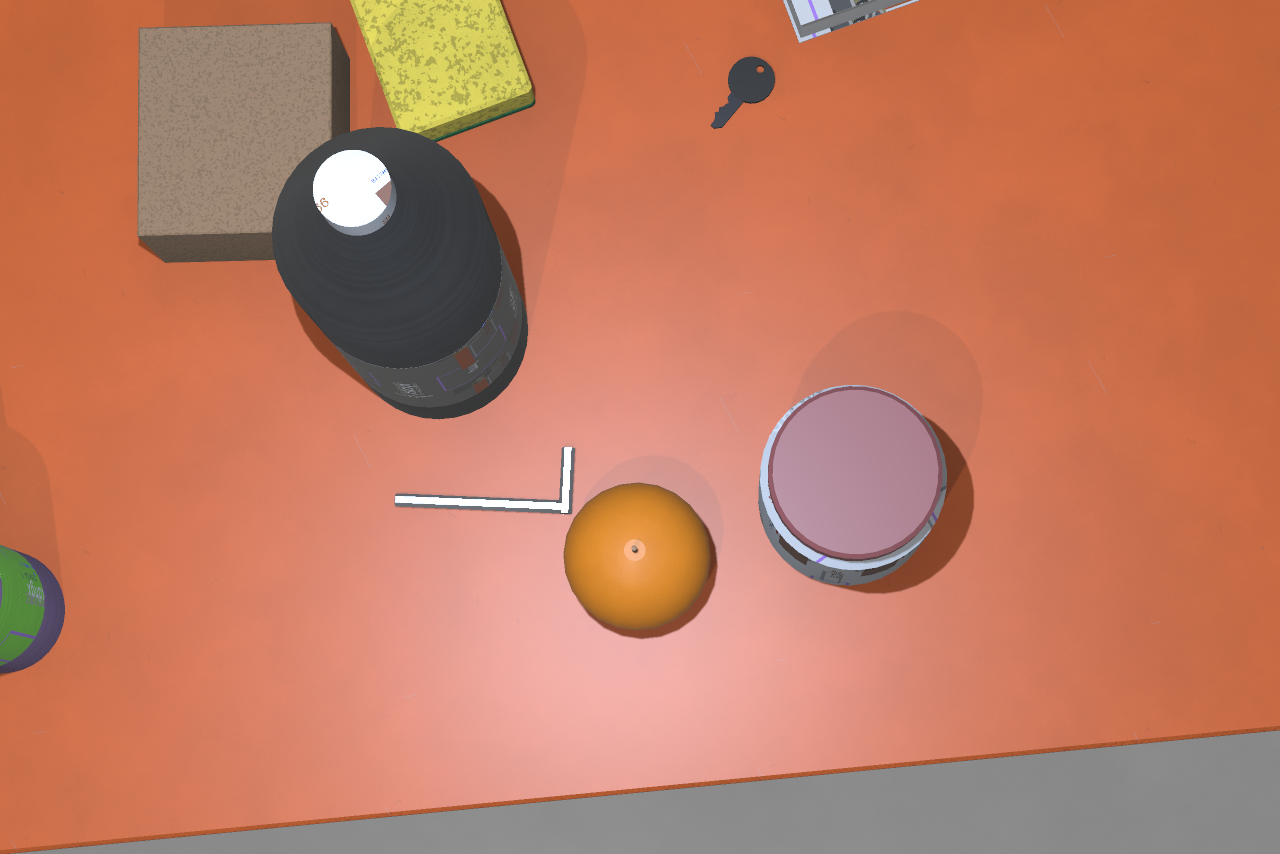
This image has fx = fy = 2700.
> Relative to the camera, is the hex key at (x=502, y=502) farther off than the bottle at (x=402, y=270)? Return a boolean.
True
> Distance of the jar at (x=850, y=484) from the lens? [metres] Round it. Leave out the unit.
1.2
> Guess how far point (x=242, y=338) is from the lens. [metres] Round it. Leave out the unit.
1.3
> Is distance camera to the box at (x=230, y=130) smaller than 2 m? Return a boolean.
True
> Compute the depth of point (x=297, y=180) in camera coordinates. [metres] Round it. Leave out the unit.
1.1
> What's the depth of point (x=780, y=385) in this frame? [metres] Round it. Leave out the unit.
1.3
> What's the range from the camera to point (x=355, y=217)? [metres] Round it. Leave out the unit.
1.0
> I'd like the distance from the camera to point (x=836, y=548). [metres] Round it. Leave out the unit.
1.2
